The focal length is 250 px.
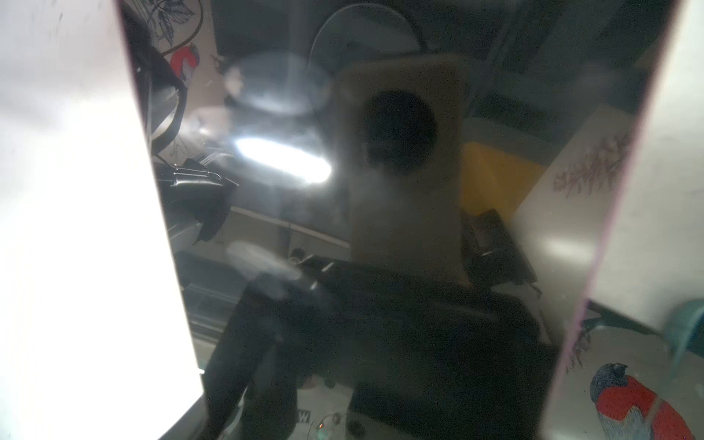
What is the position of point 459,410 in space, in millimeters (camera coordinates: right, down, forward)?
(28, 46, 62)

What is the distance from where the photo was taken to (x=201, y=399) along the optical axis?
0.214ft

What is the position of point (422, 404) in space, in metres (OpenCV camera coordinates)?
(0.019, 0.046, 0.065)

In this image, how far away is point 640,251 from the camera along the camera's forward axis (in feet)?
0.357

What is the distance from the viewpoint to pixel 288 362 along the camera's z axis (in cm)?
7.5

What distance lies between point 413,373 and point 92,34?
245 millimetres

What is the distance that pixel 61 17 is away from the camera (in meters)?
0.155

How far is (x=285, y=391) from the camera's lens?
0.073m

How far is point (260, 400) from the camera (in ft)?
0.223

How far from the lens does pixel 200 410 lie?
0.064m

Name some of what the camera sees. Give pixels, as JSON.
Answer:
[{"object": "phone", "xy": [381, 229]}]

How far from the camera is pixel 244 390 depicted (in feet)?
0.232
